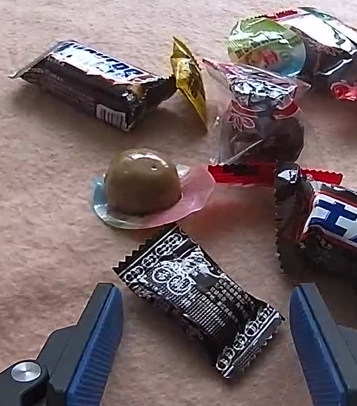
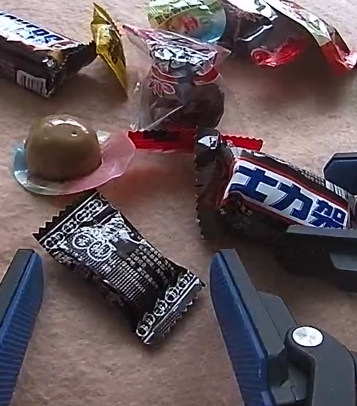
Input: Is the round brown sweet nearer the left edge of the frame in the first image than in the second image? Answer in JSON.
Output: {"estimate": "no"}
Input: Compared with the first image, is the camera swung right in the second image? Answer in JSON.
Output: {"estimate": "yes"}
